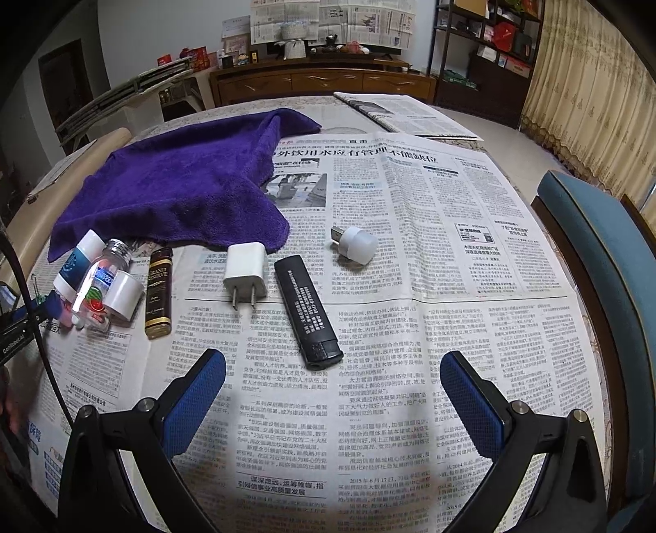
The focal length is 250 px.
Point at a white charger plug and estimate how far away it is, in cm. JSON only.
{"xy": [247, 263], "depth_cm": 15.5}
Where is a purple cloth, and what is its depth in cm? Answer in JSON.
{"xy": [183, 184], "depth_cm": 24.9}
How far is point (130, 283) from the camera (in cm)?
15.0
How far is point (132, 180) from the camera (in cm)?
27.3
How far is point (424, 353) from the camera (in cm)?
14.8
